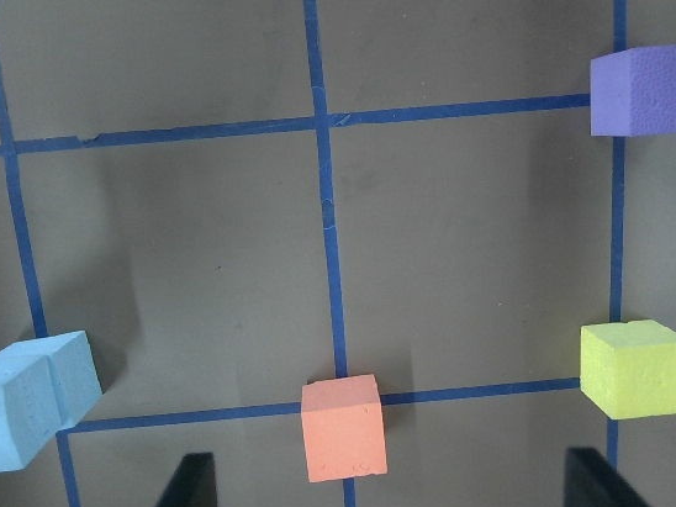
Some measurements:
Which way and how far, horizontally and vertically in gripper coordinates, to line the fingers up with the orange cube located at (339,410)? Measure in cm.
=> 1.7 to the left, 8.4 down
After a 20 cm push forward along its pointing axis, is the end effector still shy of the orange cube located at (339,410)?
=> yes
